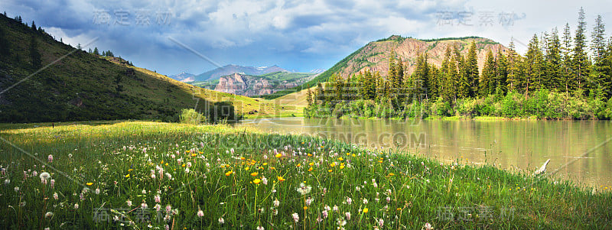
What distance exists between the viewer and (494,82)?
6209 centimetres

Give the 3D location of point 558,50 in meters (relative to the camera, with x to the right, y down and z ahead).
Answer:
(53.42, -13.62, 54.00)

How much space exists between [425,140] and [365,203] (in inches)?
833

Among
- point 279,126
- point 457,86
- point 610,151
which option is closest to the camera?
point 610,151

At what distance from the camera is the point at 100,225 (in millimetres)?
2338

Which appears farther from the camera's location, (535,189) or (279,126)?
(279,126)

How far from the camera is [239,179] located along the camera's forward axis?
3.75 m

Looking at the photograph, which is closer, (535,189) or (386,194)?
(386,194)

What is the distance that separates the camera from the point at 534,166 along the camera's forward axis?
12.0 m

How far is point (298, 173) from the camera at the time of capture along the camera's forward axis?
4.38 m

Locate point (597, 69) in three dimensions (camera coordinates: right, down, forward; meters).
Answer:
(54.15, -8.54, 47.41)

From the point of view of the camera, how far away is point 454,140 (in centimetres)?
2192

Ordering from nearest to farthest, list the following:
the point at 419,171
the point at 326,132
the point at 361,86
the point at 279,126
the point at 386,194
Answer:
the point at 386,194
the point at 419,171
the point at 326,132
the point at 279,126
the point at 361,86

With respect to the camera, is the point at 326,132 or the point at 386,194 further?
the point at 326,132

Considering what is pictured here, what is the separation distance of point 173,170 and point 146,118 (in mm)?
63125

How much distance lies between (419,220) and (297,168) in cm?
239

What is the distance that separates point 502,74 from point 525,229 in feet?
246

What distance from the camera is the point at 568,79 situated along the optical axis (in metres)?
49.6

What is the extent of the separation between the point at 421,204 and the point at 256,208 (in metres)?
2.24

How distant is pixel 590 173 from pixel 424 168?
10098 millimetres

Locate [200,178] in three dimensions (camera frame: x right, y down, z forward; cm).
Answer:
(-147, 89, 357)

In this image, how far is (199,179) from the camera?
11.6ft

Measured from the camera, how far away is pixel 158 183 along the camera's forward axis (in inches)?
136
